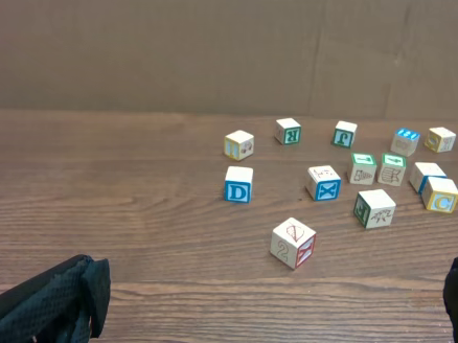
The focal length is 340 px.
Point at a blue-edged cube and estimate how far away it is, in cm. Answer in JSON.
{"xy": [238, 175], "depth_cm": 39.5}
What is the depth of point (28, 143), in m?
0.488
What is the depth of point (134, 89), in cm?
61.8
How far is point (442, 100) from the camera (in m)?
0.650
